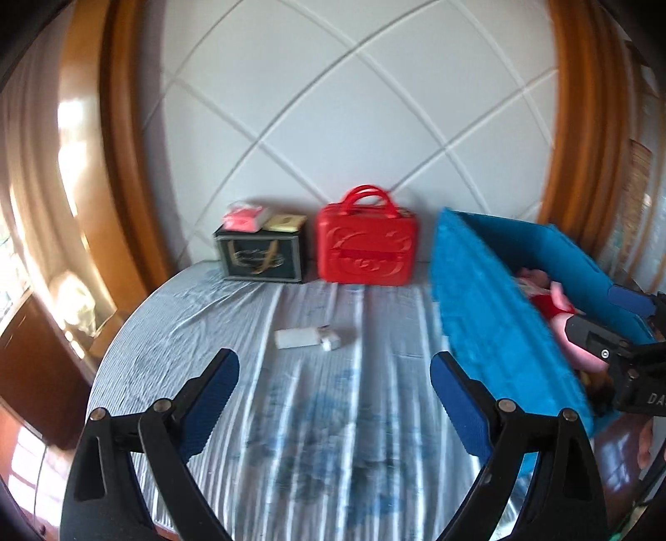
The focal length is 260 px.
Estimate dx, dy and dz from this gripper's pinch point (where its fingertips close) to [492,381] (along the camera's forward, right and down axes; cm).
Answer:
(19.3, 25.1, 12.3)

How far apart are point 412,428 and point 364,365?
0.611 ft

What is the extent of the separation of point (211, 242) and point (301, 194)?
39.9 cm

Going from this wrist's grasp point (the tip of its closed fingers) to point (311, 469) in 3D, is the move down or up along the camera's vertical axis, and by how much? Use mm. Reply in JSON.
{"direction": "down", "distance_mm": 298}

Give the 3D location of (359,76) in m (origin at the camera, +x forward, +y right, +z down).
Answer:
(0.564, 0.075, -0.591)

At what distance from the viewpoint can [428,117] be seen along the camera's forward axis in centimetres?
62.4

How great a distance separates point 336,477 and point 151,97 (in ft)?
3.887

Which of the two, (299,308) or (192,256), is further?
(192,256)

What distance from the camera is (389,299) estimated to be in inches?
29.43

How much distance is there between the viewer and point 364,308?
2.348ft

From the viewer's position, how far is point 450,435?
0.398 m

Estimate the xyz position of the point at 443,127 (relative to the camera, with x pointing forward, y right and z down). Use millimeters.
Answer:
(638, 343, -476)

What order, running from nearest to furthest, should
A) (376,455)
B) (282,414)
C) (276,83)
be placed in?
(376,455) → (282,414) → (276,83)

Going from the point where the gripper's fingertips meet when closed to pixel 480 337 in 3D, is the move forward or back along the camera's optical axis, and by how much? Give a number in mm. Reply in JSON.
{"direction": "forward", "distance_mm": 243}

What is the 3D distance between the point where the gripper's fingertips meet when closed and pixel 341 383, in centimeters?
43.1

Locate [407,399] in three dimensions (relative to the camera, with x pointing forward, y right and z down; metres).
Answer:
(0.479, 0.155, 0.248)

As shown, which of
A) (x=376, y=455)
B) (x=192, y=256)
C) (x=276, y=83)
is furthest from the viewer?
(x=192, y=256)

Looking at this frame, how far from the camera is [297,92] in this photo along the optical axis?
59.5 centimetres

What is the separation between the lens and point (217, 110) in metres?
0.613

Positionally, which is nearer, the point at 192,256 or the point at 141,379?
the point at 141,379

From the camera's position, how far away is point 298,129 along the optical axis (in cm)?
66.8

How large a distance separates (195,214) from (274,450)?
0.814 m

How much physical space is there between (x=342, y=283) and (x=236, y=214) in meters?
0.379

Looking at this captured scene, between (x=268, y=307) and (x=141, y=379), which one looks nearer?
(x=141, y=379)

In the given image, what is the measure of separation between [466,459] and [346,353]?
0.369 metres

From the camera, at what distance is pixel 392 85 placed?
0.574 meters

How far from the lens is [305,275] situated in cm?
84.4
